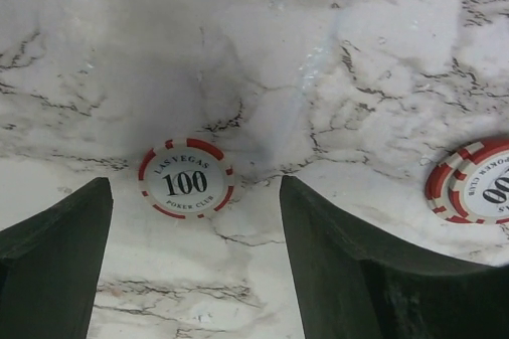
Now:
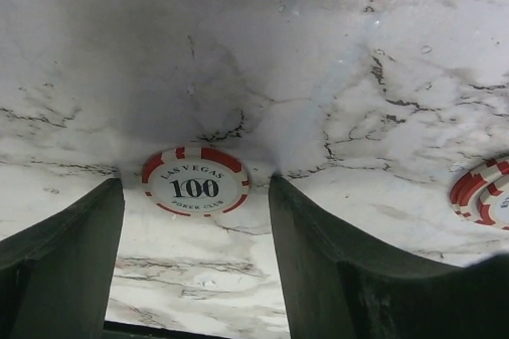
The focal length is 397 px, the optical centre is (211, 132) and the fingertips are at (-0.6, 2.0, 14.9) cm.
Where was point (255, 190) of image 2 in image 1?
[251, 188]
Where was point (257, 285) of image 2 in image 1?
[253, 319]
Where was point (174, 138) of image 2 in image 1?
[183, 127]
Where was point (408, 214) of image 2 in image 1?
[391, 217]
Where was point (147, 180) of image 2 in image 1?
[142, 176]
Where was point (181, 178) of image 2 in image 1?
[172, 172]
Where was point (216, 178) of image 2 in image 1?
[203, 169]
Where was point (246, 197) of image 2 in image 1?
[234, 191]
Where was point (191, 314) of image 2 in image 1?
out of view
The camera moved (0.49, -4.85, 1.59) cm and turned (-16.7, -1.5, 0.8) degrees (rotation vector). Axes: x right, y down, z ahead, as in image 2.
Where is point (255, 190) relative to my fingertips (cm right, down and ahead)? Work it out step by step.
In image 1: (251, 188)
Lens distortion: small
Without the rotation = (251, 188) rotated by (16.7, 1.5, -0.8) degrees = (262, 71)
Parallax in y = 71 - 190 = -119 px
Pixels from centre = 71 - 132 = -61 px
Depth = (focal length * move down - pixels from centre * move ahead) / parallax = (397 * (-4.85) - (-61) * 1.59) / (-119) = (-1925.45 - (-96.99)) / (-119) = -1828.46 / (-119) = 15.4 cm
Right of the camera = (x - centre x) * depth / focal length = (255 - 211) * 15.4 / 397 = 1.7 cm
Down from the camera = (y - centre y) * depth / focal length = (190 - 132) * 15.4 / 397 = 2.2 cm
Offset = (right, down, depth) - fingertips = (1.7, 2.2, 15.4) - (-0.6, 2.0, 14.9) = (2.3, 0.2, 0.5) cm
Between the fingers? maybe
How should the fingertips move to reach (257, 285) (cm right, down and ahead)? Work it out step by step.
In image 1: (253, 319)
Lens distortion: small
Without the rotation = (253, 319) rotated by (16.7, 1.5, -0.8) degrees = (261, 191)
Parallax in y = 191 - 285 = -94 px
Pixels from centre = 191 - 132 = 59 px
Depth = (focal length * move down - pixels from centre * move ahead) / parallax = (397 * (-4.85) - 59 * 1.59) / (-94) = (-1925.45 - 93.81) / (-94) = -2019.26 / (-94) = 21.5 cm
Right of the camera = (x - centre x) * depth / focal length = (257 - 211) * 21.5 / 397 = 2.5 cm
Down from the camera = (y - centre y) * depth / focal length = (285 - 132) * 21.5 / 397 = 8.3 cm
Offset = (right, down, depth) - fingertips = (2.5, 8.3, 21.5) - (-0.6, 2.0, 14.9) = (3.1, 6.3, 6.6) cm
Between the fingers? no
